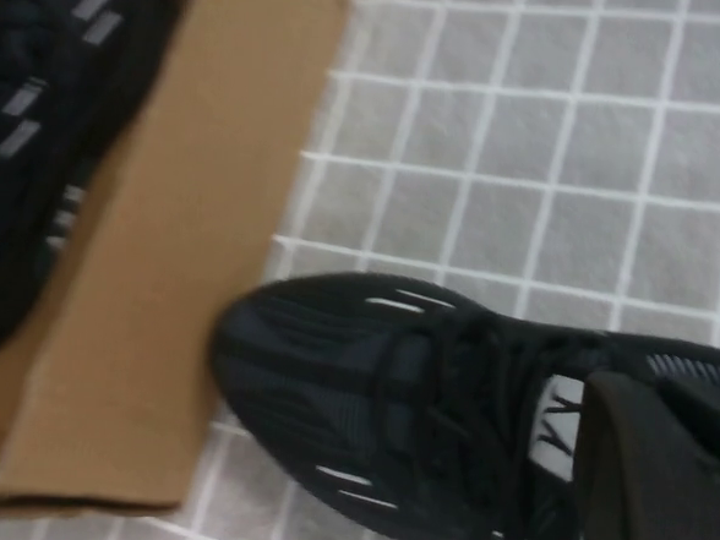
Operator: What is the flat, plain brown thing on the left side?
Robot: Cardboard, probably part of a box
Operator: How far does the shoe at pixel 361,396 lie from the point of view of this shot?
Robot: Around 28.0 cm.
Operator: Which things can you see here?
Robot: Black shoes, brown cardboard, a tiled floor
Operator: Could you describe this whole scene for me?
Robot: A black shoe with pale stripes rests on a grey floor marked with a grid of white lines. To its left is a piece of brown cardboard, with another black shoe on the cardboard's far side. A dark, blurry shape also pokes in at the lower right.
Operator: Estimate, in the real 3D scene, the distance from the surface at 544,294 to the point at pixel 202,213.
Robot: Approximately 15.1 cm.
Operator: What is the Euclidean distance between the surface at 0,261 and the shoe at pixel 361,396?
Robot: Somewhere around 20.9 cm.
